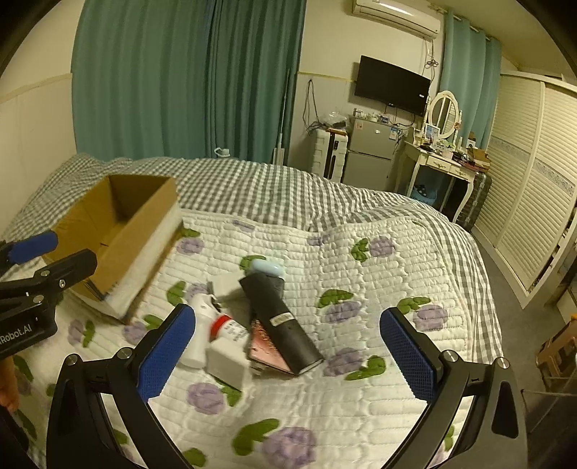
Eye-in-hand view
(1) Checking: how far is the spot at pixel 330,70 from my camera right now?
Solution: About 159.8 cm.
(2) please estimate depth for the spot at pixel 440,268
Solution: About 27.1 cm.
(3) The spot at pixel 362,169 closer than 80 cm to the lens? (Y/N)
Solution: N.
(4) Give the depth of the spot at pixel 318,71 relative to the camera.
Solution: About 162.5 cm.
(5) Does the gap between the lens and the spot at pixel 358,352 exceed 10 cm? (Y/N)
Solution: Y.
